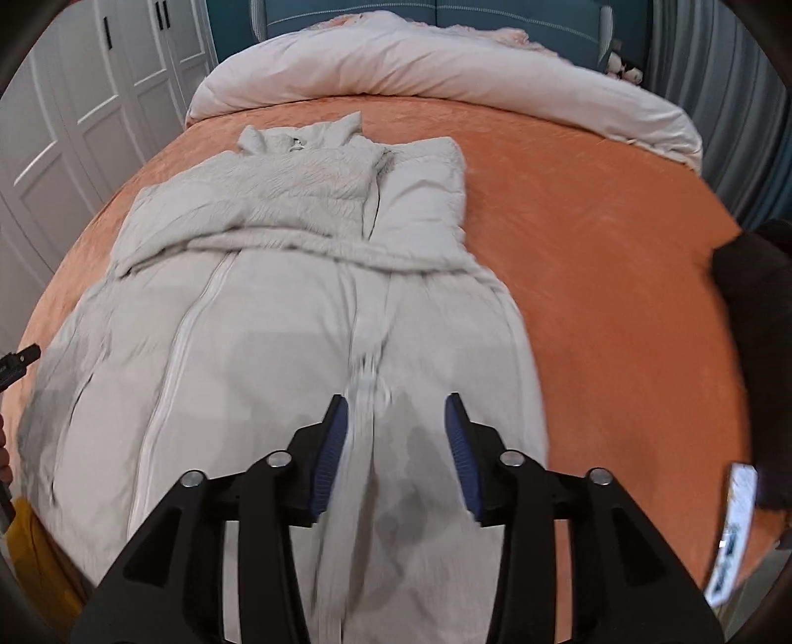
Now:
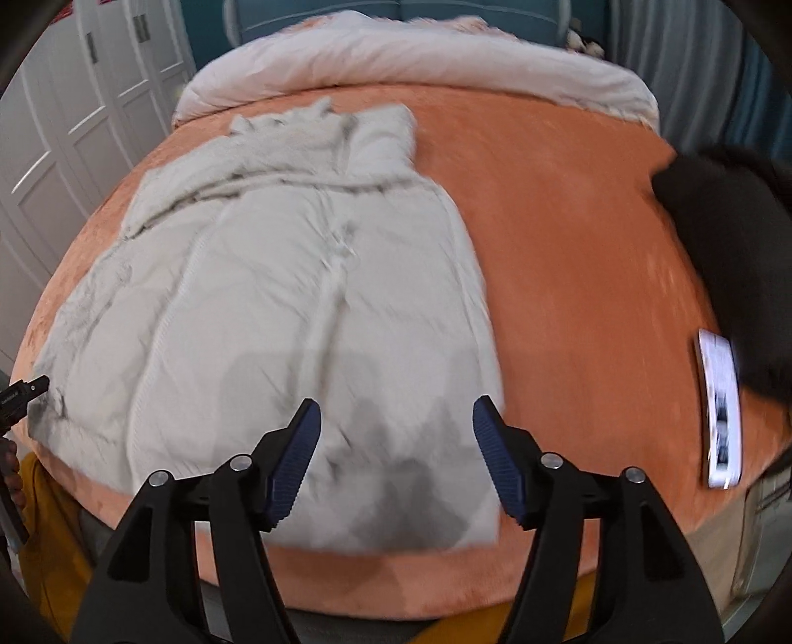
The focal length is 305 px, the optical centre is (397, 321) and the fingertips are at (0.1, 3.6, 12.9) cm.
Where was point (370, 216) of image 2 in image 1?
[408, 325]
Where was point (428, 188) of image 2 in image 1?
[486, 284]
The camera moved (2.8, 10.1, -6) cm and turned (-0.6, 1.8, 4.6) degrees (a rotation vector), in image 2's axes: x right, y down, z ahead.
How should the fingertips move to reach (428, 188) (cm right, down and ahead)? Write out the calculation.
Match in image 1: (486, 284)
Lens distortion: too large to triangulate
Depth by eye ≈ 30.0 cm
Right of the camera ≈ 3.4 cm
Down from the camera ≈ -14.0 cm
Offset = (right, down, depth) − fingertips = (3.4, -14.0, 30.0) − (0.1, 3.6, 12.9) = (3.3, -17.6, 17.1) cm
If I closed now, would that point be between the fingertips? no
